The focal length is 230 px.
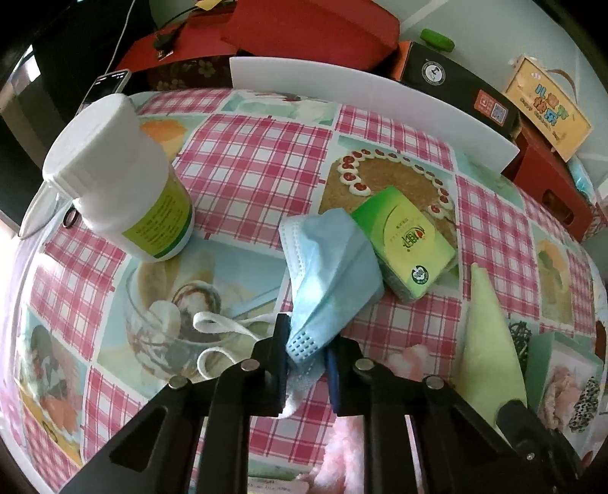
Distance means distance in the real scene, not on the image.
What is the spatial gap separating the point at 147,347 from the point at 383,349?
144 millimetres

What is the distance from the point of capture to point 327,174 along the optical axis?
164 millimetres

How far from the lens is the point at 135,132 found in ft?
0.215

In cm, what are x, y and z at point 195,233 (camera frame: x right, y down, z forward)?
(-7.2, -1.8, 14.5)

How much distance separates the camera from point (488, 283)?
0.132m

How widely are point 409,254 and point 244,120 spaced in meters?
0.179

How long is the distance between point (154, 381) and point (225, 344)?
0.181 feet

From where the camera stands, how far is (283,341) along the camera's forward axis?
9.2 centimetres

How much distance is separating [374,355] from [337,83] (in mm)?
273

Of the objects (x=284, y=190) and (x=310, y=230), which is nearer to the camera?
(x=310, y=230)

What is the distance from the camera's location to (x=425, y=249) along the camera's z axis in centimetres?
12.0

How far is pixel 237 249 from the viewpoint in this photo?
0.142 meters

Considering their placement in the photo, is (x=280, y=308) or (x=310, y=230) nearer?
(x=310, y=230)

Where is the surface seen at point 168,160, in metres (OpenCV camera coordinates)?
(-0.069, -0.051, 0.097)

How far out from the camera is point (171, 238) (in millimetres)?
117

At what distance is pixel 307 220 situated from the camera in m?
0.113

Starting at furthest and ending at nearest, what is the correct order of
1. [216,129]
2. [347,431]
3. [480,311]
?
[216,129] > [480,311] > [347,431]

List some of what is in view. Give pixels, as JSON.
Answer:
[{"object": "yellow sign", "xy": [547, 106]}]
